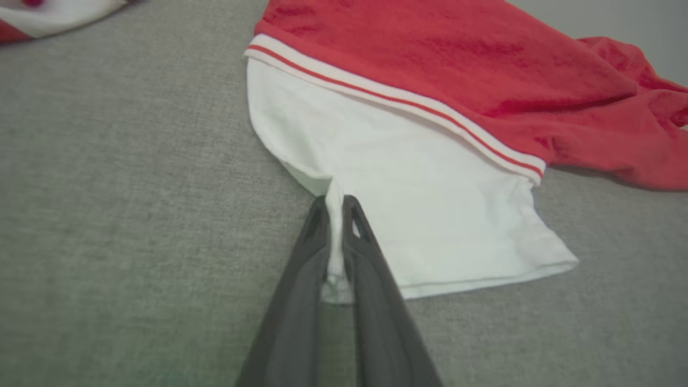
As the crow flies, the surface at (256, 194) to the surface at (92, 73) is 0.10 m.
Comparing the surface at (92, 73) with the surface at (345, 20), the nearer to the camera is the surface at (92, 73).
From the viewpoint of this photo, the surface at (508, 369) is 0.09 m away.
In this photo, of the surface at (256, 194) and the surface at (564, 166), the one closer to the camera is the surface at (256, 194).
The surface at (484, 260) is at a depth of 0.11 m.
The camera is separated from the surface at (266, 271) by 0.09 m.
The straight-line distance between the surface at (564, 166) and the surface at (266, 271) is 0.18 m.
